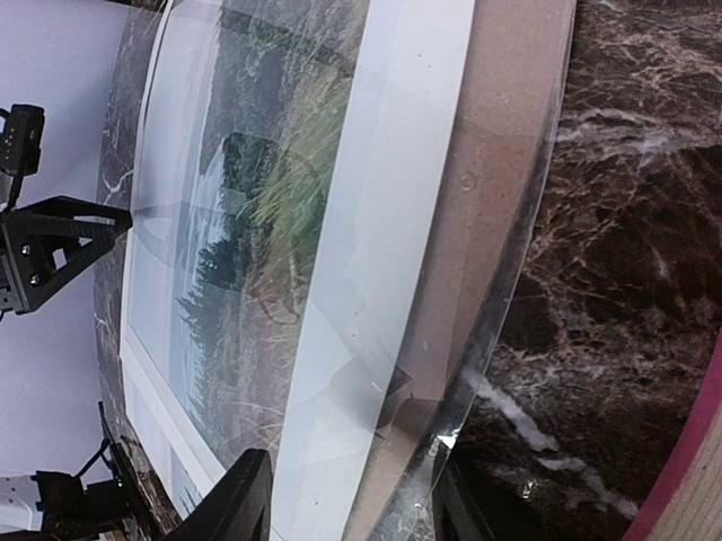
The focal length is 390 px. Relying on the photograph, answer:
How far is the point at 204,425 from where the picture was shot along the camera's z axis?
19.7cm

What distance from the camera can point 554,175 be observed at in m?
0.07

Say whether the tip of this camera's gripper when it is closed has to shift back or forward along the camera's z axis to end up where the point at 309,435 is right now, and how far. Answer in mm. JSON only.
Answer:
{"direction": "forward", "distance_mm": 36}

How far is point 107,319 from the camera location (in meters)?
0.42

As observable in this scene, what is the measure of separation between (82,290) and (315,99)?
1.947 ft

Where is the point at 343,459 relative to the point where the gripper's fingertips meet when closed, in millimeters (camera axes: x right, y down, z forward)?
(-3, 10, 24)

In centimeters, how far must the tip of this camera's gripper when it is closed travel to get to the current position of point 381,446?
1.7

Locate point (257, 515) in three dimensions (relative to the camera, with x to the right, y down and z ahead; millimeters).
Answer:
(-23, 60, 80)

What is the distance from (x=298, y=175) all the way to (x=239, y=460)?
0.09m

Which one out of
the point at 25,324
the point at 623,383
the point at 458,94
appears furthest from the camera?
the point at 25,324

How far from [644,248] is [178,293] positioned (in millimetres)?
221

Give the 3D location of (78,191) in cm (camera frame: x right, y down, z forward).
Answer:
(-42.9, -12.7, 49.8)

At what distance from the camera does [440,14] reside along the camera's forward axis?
87 millimetres

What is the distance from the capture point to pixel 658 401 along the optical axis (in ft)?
0.19

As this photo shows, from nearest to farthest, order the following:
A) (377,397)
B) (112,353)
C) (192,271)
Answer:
(377,397) < (192,271) < (112,353)

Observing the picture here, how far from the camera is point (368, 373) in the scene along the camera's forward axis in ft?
0.36

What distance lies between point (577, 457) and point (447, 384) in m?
0.04

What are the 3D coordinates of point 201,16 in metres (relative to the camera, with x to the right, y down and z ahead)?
(-0.099, -0.169, 0.205)

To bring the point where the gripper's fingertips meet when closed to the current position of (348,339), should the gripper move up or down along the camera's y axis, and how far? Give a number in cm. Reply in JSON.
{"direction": "up", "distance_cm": 3.1}

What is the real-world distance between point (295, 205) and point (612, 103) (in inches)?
3.99

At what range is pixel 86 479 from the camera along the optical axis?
0.53 m

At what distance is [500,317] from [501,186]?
0.03 metres

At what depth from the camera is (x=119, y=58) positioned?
43.5cm

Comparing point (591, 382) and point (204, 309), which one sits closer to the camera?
point (591, 382)

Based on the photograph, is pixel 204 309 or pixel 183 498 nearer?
pixel 204 309

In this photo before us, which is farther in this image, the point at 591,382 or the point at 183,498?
the point at 183,498

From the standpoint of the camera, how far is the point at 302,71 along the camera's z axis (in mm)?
127
